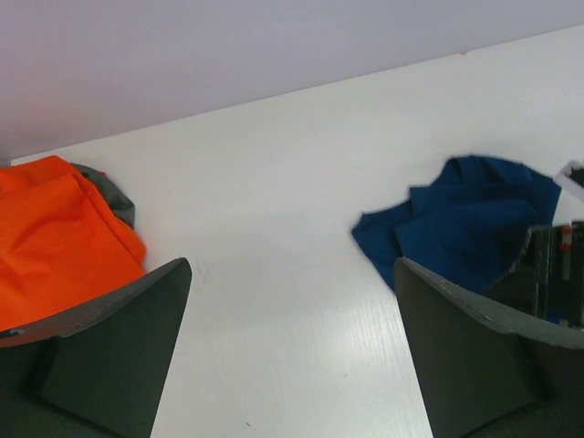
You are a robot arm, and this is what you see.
The image puts the spot at column 227, row 370 at a depth of 452 mm.
The distance from the camera to the spot at column 437, row 135 comes out to 481 mm.
The depth of the spot at column 213, row 77 is 449 mm.
The z-distance from the camera to the spot at column 101, row 26 is 339 mm.
